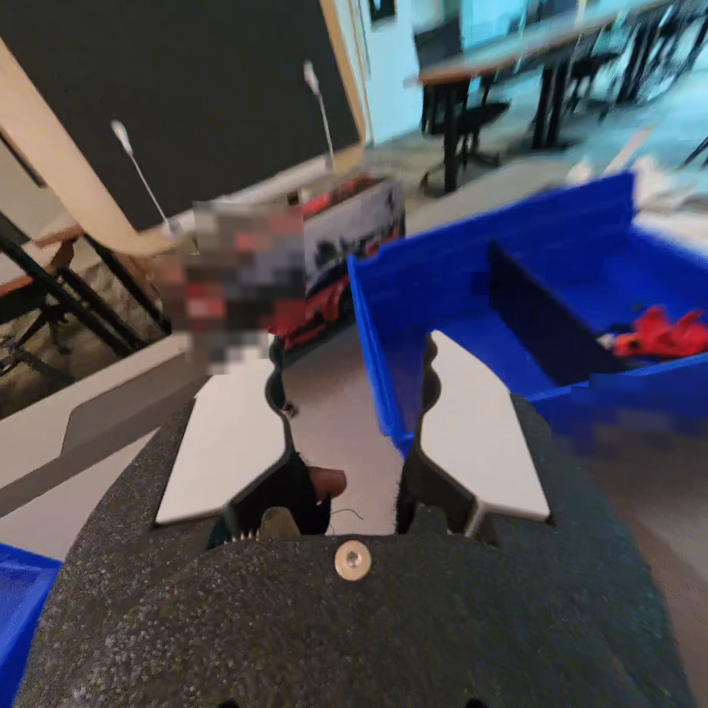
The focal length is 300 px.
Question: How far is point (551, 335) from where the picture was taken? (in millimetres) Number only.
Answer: 238

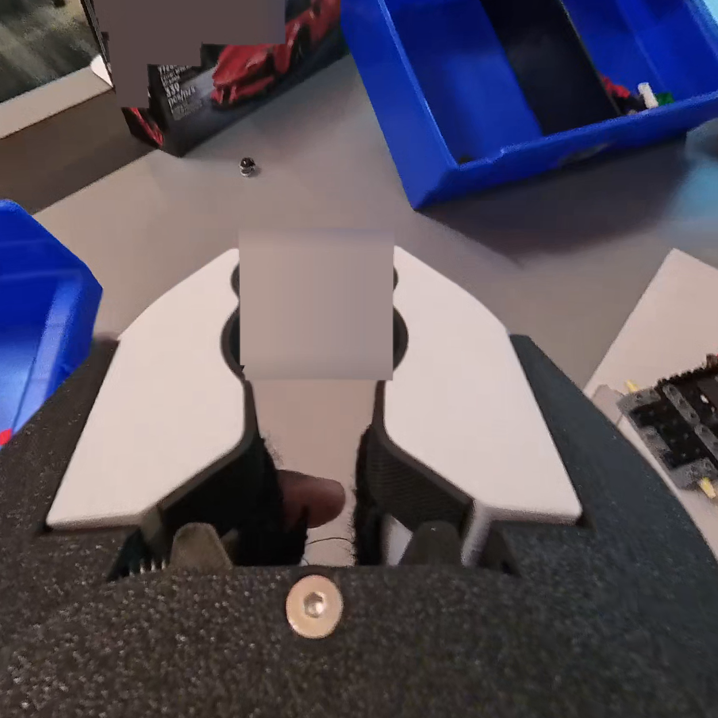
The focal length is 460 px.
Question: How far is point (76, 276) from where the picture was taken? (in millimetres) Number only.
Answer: 250

